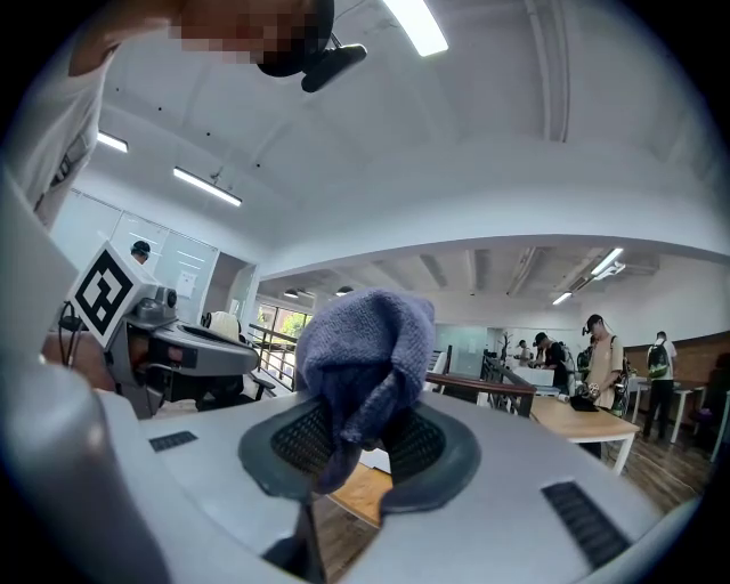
Operator: For this image, is the camera closer to pixel (237, 311) or not, when compared with pixel (284, 390)? Answer in JSON.
Robot: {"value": false}
Operator: For this image, is the camera closer to pixel (283, 329) or not, when compared with pixel (324, 156)? Answer in JSON.
Robot: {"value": false}
Operator: For this image, is the camera closer to pixel (217, 288) or not, when compared with pixel (330, 264)? Answer in JSON.
Robot: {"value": false}
Operator: Would pixel (354, 210) be more than 5 metres from the camera in this shot? Answer in JSON.
Robot: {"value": false}
Operator: Find the real distance, not the image one, between pixel (330, 264) and pixel (324, 156). Measure in meters. Round it. Answer in JSON.
Robot: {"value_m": 1.7}
